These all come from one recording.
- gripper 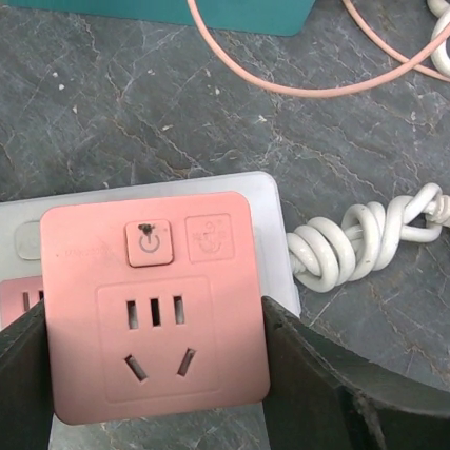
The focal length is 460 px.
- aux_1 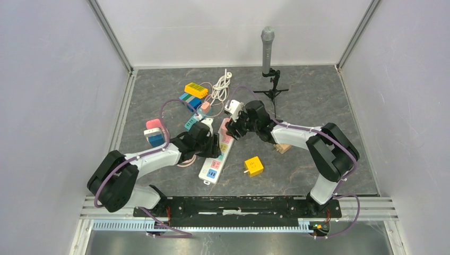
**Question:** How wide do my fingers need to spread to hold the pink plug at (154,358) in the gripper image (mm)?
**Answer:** 59 mm

